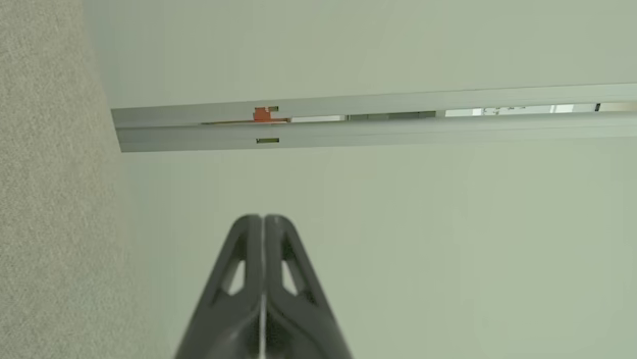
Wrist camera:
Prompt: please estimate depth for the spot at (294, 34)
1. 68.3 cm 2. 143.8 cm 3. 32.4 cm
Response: 1

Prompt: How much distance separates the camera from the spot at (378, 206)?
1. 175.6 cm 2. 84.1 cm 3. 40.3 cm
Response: 2

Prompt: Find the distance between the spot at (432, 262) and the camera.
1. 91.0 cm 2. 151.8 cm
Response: 1

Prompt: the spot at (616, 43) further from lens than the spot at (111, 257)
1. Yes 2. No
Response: 1

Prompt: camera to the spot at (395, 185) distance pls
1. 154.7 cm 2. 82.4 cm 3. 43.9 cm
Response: 2

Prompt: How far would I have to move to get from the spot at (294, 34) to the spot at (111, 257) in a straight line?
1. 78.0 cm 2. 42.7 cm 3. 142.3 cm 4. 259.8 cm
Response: 2

